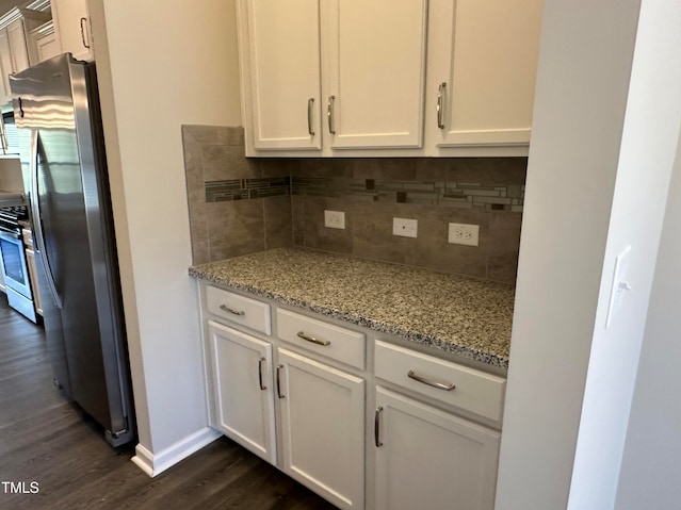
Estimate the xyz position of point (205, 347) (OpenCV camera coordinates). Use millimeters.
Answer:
(-629, 431, 2061)

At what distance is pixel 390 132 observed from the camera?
5.22 feet

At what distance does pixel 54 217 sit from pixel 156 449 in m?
1.15

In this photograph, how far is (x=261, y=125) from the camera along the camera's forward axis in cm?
201

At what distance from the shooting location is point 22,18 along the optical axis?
3.08 metres

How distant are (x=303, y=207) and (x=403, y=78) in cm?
100

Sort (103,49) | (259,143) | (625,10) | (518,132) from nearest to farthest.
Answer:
(625,10) → (518,132) → (103,49) → (259,143)

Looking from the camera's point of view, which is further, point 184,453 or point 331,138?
point 184,453

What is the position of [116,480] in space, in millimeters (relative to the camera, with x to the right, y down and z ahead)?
(-974, 983, 1932)

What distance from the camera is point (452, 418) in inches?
49.5

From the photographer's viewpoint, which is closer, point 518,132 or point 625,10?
point 625,10

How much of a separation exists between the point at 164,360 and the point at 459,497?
4.35 feet

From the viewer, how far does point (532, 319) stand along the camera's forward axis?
0.82 m

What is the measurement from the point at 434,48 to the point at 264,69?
2.65 ft

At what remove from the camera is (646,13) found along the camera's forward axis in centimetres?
67

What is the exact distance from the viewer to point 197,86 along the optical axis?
189 centimetres

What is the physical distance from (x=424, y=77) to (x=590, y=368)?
1.06 m

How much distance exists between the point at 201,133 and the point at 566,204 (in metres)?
1.60

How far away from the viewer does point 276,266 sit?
2.01 metres

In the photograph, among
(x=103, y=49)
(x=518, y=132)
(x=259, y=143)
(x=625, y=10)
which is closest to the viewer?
(x=625, y=10)

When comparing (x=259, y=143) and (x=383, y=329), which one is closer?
(x=383, y=329)

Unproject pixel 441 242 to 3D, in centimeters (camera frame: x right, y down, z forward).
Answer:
(42, -5, 186)

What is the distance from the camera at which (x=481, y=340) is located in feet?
3.91
